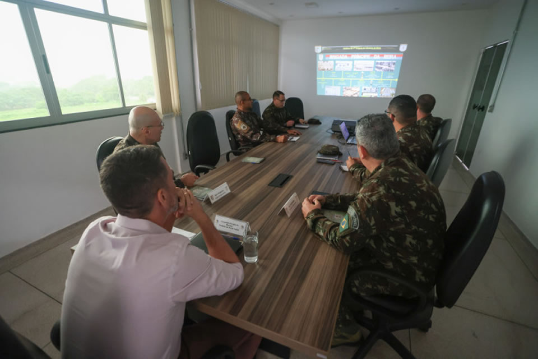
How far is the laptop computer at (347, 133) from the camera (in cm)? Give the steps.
Edges: (343, 121), (352, 143)
True size ≈ 30.5 cm
Size in the image = √((352 − 343)² + (143 − 121)²) = 24 px
Focal length ≈ 250 px
Depth = focal length × true size ÷ size in the image = 250 × 30.5 ÷ 24 = 317.7 cm
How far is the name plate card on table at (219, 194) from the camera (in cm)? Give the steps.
Edges: (208, 199), (228, 186)
True size ≈ 15.5 cm
Size in the image = √((228 − 208)² + (199 − 186)²) = 24 px
Depth = focal length × true size ÷ size in the image = 250 × 15.5 ÷ 24 = 161.5 cm
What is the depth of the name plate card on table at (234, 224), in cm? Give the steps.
Edges: (213, 221), (250, 230)
True size ≈ 19.5 cm
Size in the image = √((250 − 213)² + (230 − 221)²) = 38 px
Depth = focal length × true size ÷ size in the image = 250 × 19.5 ÷ 38 = 128.3 cm
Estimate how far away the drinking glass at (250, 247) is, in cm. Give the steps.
Edges: (250, 231), (250, 263)
True size ≈ 14.1 cm
Size in the image = 263 − 231 = 32 px
Depth = focal length × true size ÷ size in the image = 250 × 14.1 ÷ 32 = 110.2 cm
